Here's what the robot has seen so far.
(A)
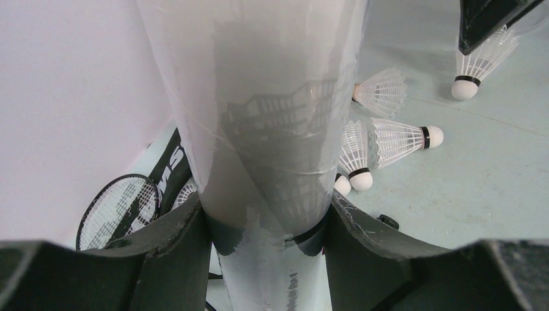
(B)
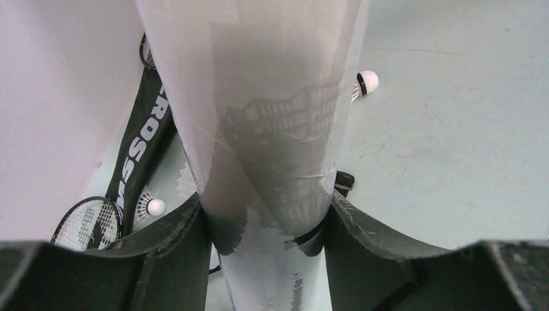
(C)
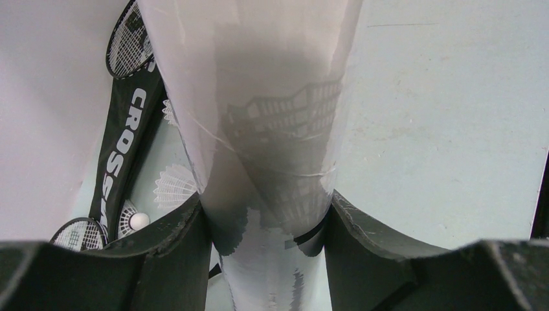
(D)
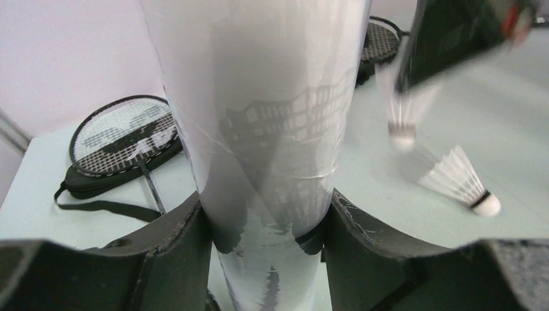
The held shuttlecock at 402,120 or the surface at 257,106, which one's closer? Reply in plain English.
Of the two, the surface at 257,106 and the held shuttlecock at 402,120, the one nearest the camera is the surface at 257,106.
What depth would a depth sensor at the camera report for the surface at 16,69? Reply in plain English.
From the viewpoint of this photo, the surface at 16,69 is 52.2cm away.
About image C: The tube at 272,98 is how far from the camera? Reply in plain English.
The depth of the tube at 272,98 is 6.2cm.
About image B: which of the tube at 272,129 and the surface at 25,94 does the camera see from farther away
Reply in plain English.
Of the pair the tube at 272,129 and the surface at 25,94, the one farther out is the surface at 25,94.
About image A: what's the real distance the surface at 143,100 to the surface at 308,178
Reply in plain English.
A straight line from the surface at 143,100 to the surface at 308,178 would be 63.6cm long.
